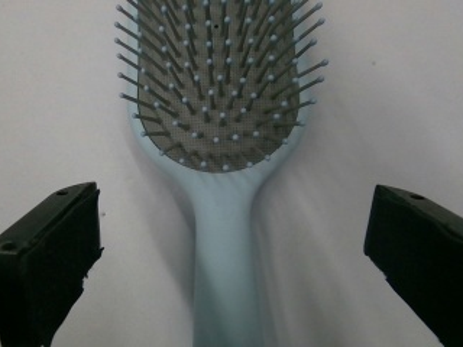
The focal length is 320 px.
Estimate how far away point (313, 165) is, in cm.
13.5
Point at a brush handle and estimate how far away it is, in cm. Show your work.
Position in the image: (227, 320)
Opposite edges: (195, 266), (253, 265)
Size in the image = sqrt((253 - 195)**2 + (266 - 265)**2) = 58 px
Actual size ~ 1.7 cm
Distance from the camera = focal length * actual size / size in the image = 320 * 1.7 / 58 = 9.4 cm
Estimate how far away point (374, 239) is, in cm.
8.5
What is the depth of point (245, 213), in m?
0.096
